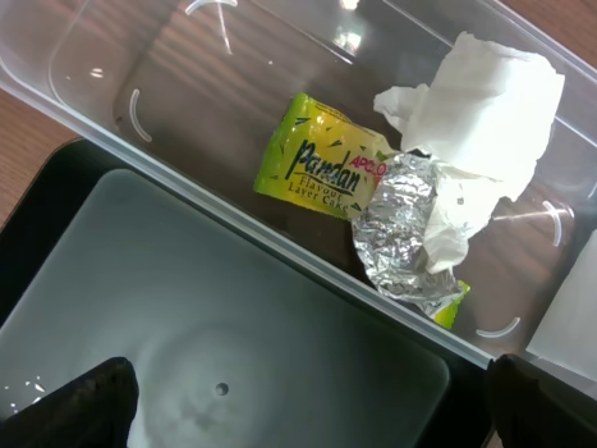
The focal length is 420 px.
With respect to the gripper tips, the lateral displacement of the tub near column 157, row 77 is 9.1 centimeters left.
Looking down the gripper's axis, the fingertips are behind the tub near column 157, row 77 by 18.5 centimeters.
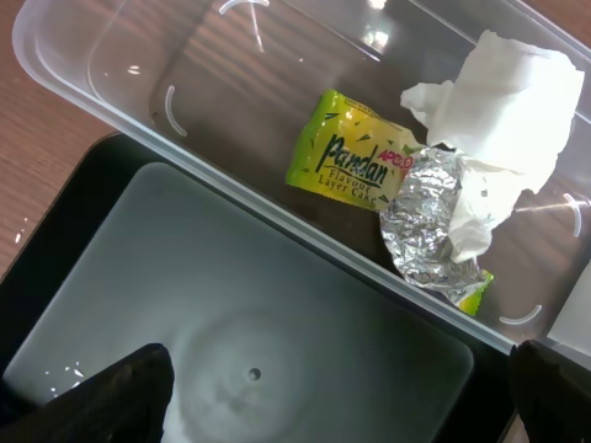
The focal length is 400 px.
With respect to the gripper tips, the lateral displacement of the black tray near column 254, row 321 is 5.4 centimeters left.
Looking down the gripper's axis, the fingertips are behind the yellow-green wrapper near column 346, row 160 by 14.5 centimeters.
